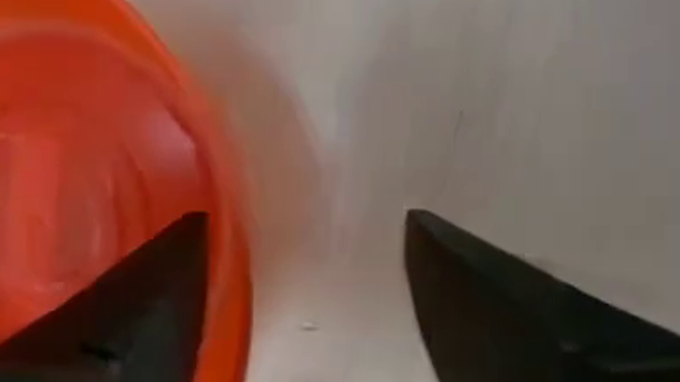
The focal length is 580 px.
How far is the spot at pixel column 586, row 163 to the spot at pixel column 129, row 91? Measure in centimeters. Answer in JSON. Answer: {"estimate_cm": 9.7}
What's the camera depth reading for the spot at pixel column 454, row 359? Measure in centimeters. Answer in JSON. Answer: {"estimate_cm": 9.3}
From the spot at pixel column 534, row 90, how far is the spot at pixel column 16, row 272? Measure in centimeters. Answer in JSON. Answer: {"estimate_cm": 12.1}
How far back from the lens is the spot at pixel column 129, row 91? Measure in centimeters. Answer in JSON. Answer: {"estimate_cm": 12.2}
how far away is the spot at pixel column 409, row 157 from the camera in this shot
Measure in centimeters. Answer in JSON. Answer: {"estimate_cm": 12.6}
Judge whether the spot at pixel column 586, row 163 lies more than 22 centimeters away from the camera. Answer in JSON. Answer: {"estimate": false}
